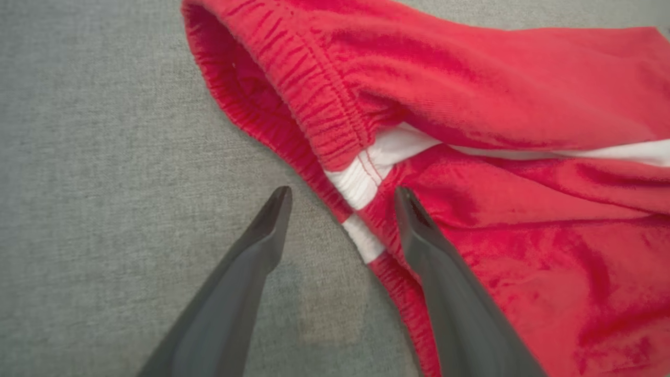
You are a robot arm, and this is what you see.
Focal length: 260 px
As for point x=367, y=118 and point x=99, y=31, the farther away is point x=99, y=31.
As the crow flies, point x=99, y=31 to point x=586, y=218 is 0.258m.
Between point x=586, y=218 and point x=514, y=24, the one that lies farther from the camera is point x=514, y=24.
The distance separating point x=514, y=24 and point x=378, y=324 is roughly 0.222m.
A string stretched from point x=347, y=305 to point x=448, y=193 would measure 0.063m.
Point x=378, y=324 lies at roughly 0.107m from the camera.
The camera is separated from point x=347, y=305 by 0.107m.
